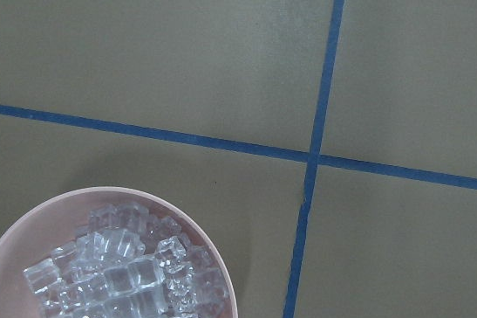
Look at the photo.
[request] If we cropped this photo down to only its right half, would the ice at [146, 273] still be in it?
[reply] no
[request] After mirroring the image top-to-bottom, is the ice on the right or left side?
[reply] left
